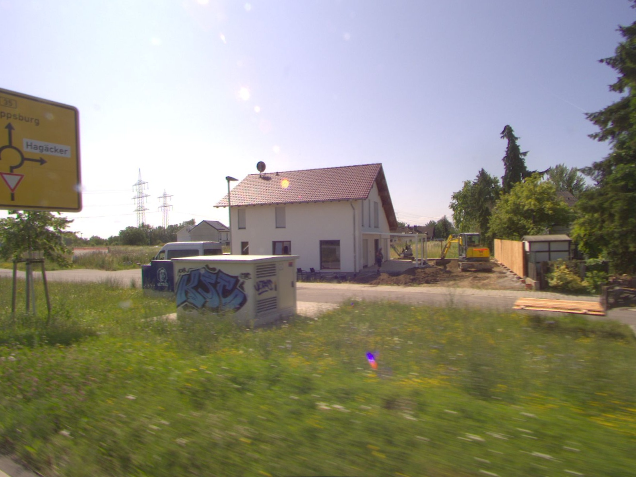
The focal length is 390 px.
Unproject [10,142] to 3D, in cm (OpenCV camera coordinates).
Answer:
(-649, -196, 836)

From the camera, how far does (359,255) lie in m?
27.8

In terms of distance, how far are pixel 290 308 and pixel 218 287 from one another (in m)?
2.34

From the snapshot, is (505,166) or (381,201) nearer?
(381,201)

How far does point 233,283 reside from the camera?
1116cm

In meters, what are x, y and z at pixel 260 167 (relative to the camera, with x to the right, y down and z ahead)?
(-5.02, -6.04, 34.47)

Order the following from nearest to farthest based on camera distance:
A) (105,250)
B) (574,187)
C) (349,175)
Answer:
(349,175)
(105,250)
(574,187)

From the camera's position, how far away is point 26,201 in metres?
8.58

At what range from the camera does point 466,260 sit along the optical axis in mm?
26384

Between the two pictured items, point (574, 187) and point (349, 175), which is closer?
point (349, 175)

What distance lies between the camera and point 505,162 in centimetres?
4068

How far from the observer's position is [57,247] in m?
11.2

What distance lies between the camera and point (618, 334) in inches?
359

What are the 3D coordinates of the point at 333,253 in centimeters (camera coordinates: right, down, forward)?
(137, 123, 3460)

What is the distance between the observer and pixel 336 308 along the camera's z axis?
12.0 meters

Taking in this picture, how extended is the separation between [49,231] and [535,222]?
26784 millimetres

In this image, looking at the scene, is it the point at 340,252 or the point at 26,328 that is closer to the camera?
the point at 26,328

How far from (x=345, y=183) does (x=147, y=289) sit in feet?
55.1

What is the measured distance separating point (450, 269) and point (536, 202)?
7.05m

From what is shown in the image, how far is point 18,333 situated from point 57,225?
497 centimetres

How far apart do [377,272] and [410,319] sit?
16.9 m

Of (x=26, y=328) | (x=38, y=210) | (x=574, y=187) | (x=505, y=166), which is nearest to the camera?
(x=26, y=328)

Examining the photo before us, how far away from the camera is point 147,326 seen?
1023cm
